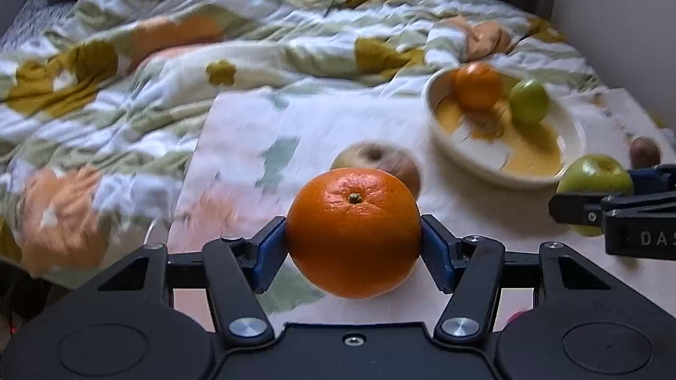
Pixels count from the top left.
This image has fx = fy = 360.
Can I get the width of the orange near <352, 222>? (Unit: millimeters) Best guess: 49 mm.
